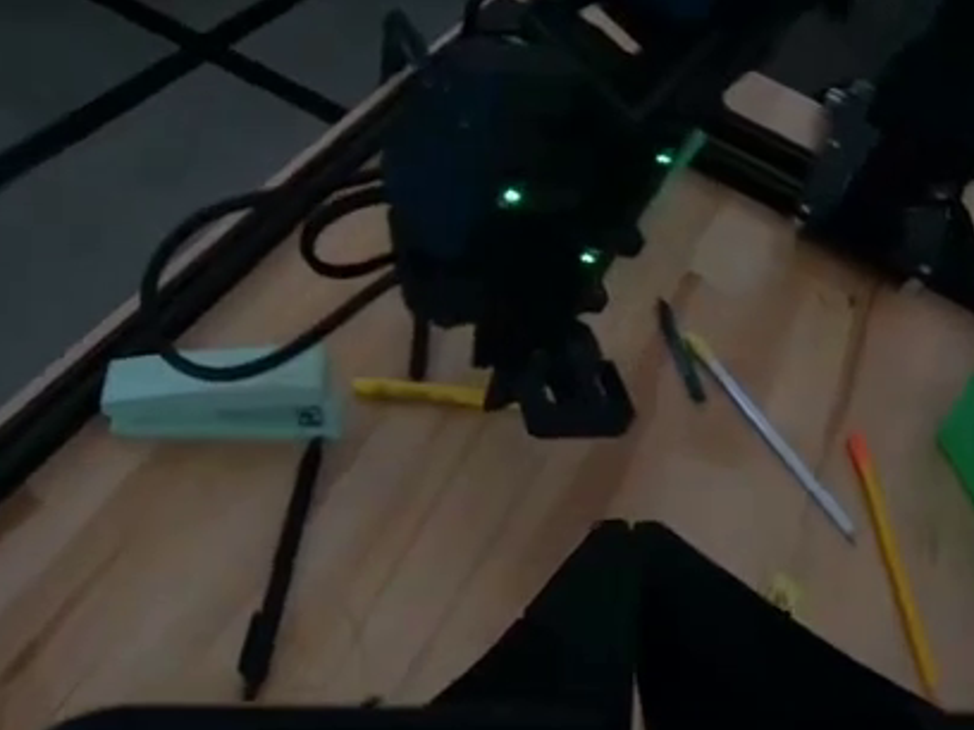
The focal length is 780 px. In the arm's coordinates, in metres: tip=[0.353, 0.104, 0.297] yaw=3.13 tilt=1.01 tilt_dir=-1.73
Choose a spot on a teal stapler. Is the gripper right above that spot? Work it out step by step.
Teal stapler: at (161, 404)
Going straight down, the gripper lands: below the picture
Offset right in the picture ≈ -0.171 m
Offset up in the picture ≈ 0.200 m
Picture right, in the arm's axes = (cos(yaw), sin(yaw)) = (cos(3.13), sin(3.13)) = (-1.000, 0.012)
Picture up, in the arm's axes = (-sin(yaw), cos(yaw)) = (-0.012, -1.000)
Move = offset right · picture right + offset up · picture up = -0.171 · (-1.000, 0.012) + 0.200 · (-0.012, -1.000) = (0.169, -0.202) m
Target = tip + move = (0.353, 0.104) + (0.169, -0.202) = (0.522, -0.098) m
Length of the move = √(0.169² + (-0.202)²) = 0.263 m
Lined up (within 0.02 m)? 0.263 ≥ 0.02, so no
